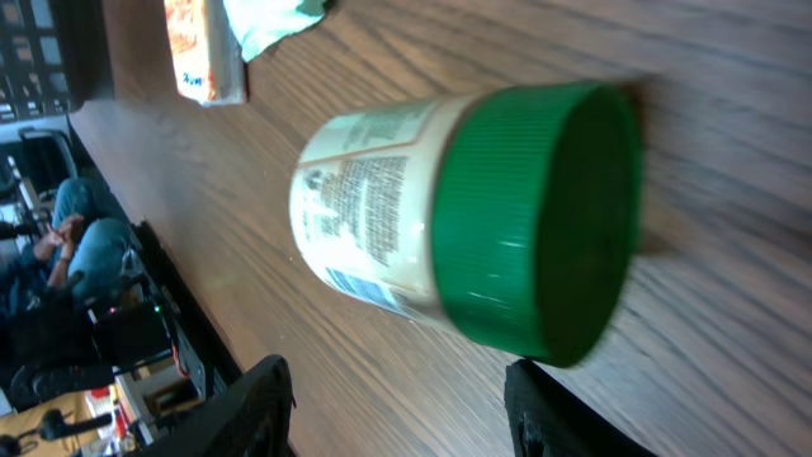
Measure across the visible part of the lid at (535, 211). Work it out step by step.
Actual span ≈ 5.4 cm
Edges: (525, 354), (544, 87)
Apparent span = √((544 − 525)² + (354 − 87)²) = 268 px
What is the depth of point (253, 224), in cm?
30.7
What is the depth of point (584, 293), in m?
0.086
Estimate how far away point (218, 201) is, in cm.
34.4
